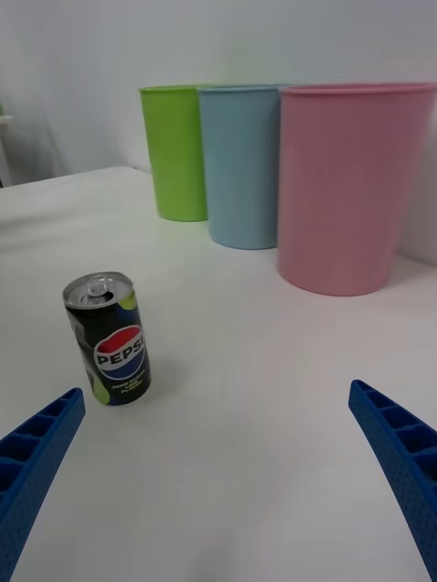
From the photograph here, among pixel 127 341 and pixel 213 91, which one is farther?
pixel 213 91

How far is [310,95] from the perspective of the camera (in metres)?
0.337

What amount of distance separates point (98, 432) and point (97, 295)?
0.358ft

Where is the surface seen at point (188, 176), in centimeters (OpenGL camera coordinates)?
(-4.6, 20.4, -62.4)

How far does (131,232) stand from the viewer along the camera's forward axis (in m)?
0.637

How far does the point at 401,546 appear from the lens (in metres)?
0.205

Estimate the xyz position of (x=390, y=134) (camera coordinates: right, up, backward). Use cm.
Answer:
(16.5, 15.0, -33.3)

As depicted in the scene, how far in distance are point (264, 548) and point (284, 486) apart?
0.136ft

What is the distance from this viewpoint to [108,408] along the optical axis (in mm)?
300

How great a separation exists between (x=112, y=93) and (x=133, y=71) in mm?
157

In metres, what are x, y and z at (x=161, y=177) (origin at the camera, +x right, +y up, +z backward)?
(-0.095, 0.209, -0.643)

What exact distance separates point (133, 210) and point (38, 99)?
1.232 meters

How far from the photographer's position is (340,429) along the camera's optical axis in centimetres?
27.4

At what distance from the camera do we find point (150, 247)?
1.898 ft

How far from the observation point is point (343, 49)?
1.581 feet

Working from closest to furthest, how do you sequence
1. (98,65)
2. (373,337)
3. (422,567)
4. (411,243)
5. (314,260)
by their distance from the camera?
(422,567), (373,337), (314,260), (411,243), (98,65)

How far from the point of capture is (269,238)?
1.784 feet

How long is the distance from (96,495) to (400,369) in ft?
0.891

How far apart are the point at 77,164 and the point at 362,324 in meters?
1.423

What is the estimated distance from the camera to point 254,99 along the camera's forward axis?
439 millimetres

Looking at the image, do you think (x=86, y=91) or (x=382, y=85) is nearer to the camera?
(x=382, y=85)

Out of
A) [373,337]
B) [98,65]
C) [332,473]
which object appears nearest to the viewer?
[332,473]

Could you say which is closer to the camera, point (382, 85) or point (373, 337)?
point (373, 337)
